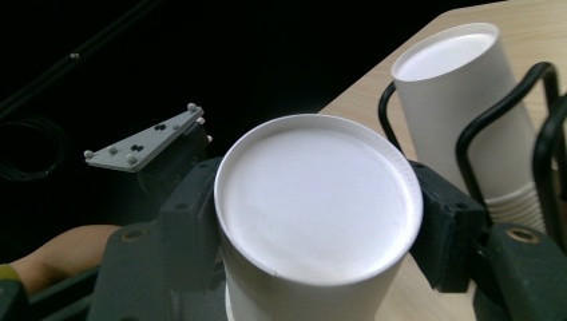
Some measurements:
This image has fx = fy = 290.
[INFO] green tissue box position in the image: not in frame
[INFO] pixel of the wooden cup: wooden cup not found
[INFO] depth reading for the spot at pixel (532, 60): 0.338 meters
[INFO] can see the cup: yes
